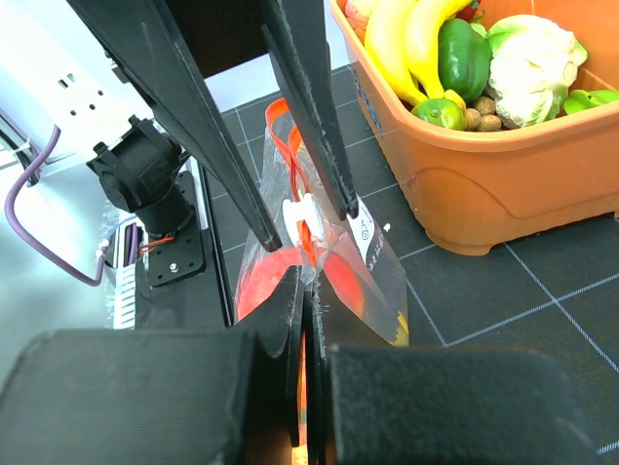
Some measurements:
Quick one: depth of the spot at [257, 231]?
Roughly 12.1 cm
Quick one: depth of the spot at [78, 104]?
Roughly 36.6 cm
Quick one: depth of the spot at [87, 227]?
Roughly 56.7 cm
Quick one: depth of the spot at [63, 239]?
Roughly 56.0 cm
